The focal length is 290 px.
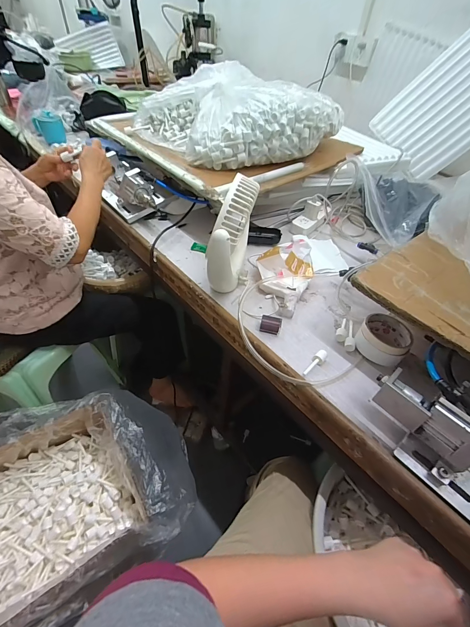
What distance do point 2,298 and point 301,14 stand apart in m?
1.881

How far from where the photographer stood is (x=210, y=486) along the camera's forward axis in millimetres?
1015

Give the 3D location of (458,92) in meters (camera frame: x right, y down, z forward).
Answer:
(0.777, -0.770, 1.012)

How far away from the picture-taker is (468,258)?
16.60 inches

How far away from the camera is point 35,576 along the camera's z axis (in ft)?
1.880

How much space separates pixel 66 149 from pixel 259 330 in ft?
2.269

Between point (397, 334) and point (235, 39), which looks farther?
point (235, 39)

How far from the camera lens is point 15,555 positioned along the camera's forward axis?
0.595 meters

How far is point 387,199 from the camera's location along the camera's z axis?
2.871ft

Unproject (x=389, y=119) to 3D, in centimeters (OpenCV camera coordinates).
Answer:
(59.1, -73.9, 111.0)

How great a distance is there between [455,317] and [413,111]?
1033 mm

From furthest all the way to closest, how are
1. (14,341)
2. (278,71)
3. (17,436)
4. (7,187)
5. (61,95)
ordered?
(278,71) > (61,95) > (14,341) > (17,436) > (7,187)

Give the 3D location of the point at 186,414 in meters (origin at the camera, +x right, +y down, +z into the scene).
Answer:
(-0.184, 0.385, 1.114)

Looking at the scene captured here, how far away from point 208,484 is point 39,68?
3.903ft

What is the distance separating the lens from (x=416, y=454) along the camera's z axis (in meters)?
0.397

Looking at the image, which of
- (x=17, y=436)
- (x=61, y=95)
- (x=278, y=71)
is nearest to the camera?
(x=17, y=436)

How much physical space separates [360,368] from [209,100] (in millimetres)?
769

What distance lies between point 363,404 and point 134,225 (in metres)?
0.677

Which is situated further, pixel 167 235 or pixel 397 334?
pixel 167 235

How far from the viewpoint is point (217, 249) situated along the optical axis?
0.504 m

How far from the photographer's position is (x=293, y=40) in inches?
60.48

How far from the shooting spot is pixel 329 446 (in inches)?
19.08

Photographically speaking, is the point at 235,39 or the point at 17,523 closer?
the point at 17,523
